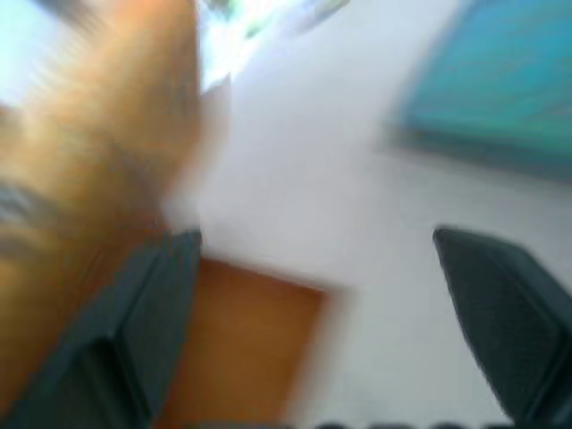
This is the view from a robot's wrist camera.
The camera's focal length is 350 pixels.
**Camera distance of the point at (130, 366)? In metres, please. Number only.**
0.063

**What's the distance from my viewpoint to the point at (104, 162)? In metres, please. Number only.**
0.123

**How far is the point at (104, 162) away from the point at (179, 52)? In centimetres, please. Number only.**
5.3

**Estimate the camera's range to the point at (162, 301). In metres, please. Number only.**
0.074

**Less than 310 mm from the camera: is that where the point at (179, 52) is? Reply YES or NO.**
YES

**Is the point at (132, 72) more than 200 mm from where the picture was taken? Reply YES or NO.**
NO

